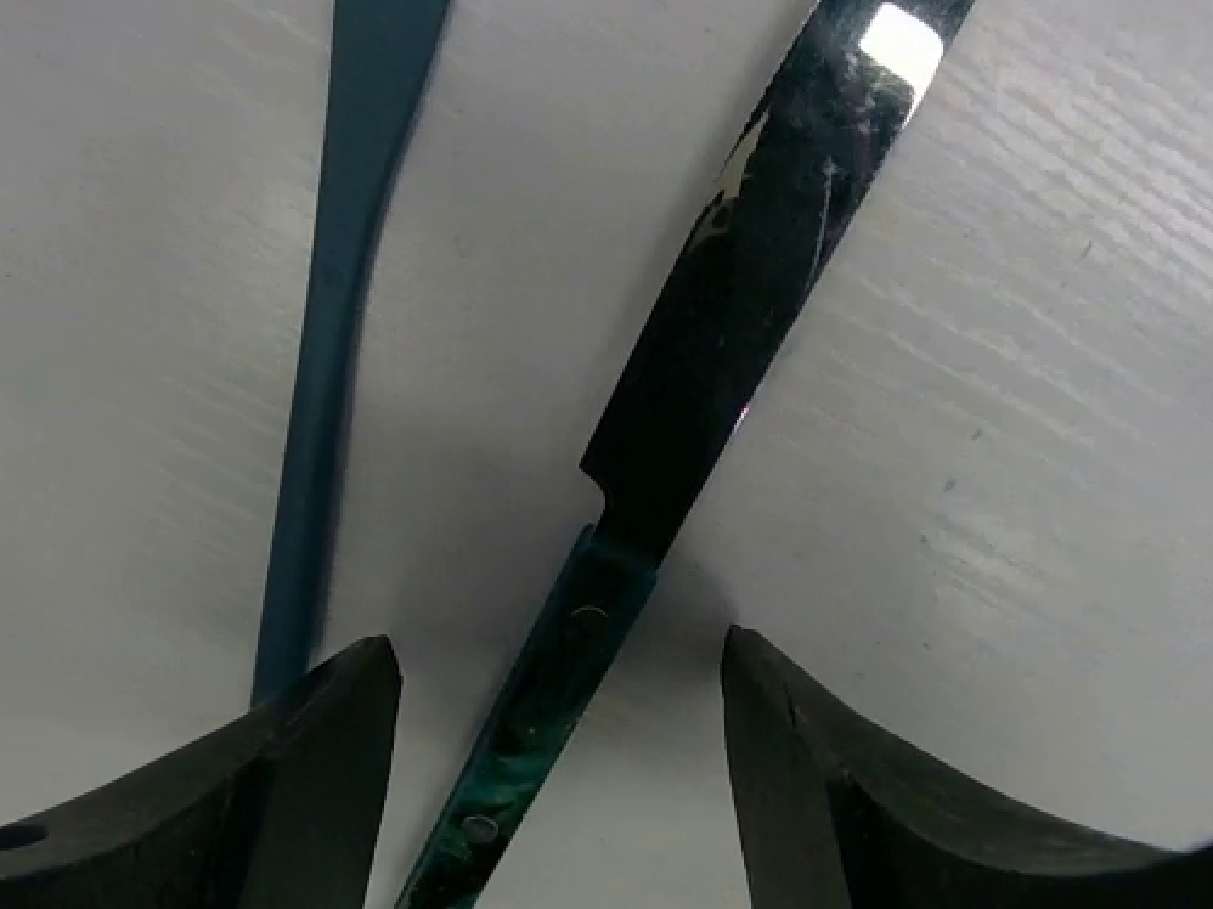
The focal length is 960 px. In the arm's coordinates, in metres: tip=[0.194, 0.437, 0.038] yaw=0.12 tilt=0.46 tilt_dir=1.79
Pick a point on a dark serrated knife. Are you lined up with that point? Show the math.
Dark serrated knife: at (839, 100)
Going straight down, the gripper lands at: (559, 650)
Offset right in the picture ~ 0.035 m
Offset up in the picture ~ 0.077 m
Picture right, in the arm's axes = (cos(yaw), sin(yaw)) = (cos(0.12), sin(0.12)) = (0.993, 0.120)
Picture up, in the arm's axes = (-sin(yaw), cos(yaw)) = (-0.120, 0.993)
Move = offset right * picture right + offset up * picture up = 0.035 * (0.993, 0.120) + 0.077 * (-0.120, 0.993) = (0.026, 0.081) m
Goal = tip + move = (0.194, 0.437) + (0.026, 0.081) = (0.220, 0.518) m
Distance to move = sqrt(0.026**2 + 0.081**2) = 0.085 m
Lined up (within 0.02 m)? 0.085 >= 0.02, so no
